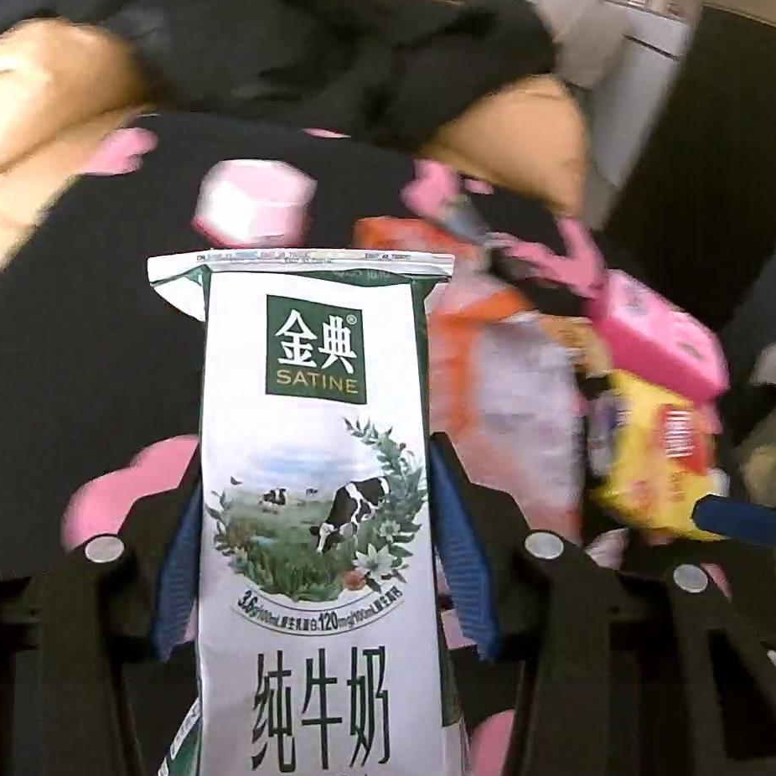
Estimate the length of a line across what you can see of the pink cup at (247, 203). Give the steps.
True size ≈ 7.2 cm
Endpoints: (199, 198), (308, 210)
Size in pixels = √((308 - 199)² + (210 - 198)²) = 110 px
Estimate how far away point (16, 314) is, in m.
0.234
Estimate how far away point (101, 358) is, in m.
0.233
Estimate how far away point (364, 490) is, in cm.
10.5
